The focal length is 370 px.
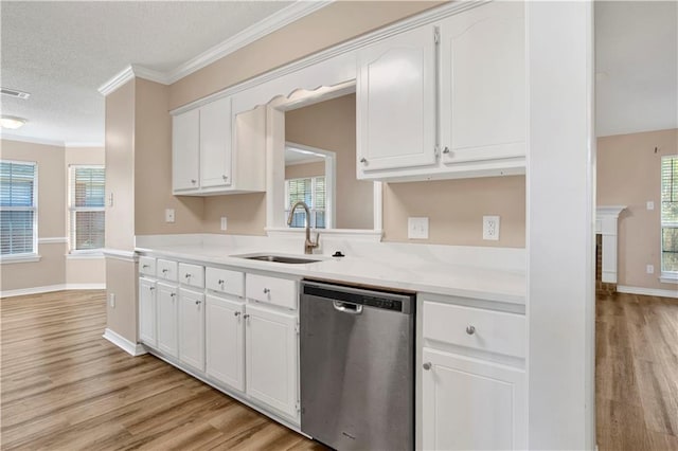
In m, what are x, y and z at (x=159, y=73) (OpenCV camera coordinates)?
(-1.64, -1.39, 3.34)

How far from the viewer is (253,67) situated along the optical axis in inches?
103

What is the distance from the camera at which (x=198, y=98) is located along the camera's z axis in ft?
10.2

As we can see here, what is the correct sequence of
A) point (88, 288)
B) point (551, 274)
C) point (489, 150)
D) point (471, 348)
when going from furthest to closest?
point (88, 288) → point (489, 150) → point (471, 348) → point (551, 274)

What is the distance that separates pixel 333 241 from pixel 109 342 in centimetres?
256

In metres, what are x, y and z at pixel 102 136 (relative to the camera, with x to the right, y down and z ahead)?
(-3.68, -1.39, 5.70)

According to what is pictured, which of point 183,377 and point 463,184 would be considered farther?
point 183,377

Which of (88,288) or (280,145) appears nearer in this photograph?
(280,145)

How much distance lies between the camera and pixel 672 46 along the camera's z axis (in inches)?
117

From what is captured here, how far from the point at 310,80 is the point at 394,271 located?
1.33 m

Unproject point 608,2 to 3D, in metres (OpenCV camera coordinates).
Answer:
(1.74, -1.44, 2.37)

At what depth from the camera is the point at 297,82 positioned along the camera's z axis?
238 centimetres

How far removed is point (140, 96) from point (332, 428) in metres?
3.13

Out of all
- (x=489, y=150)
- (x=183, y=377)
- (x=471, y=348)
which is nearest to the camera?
(x=471, y=348)

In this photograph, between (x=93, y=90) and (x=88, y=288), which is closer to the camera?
(x=93, y=90)

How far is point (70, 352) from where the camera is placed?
10.6 feet

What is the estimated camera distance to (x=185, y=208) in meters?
3.59

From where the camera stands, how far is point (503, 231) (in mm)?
1812

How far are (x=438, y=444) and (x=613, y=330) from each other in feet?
11.4

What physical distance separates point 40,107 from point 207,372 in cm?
391

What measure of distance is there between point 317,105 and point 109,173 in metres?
2.17

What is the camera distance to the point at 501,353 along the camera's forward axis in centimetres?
127

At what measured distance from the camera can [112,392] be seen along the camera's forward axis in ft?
8.16
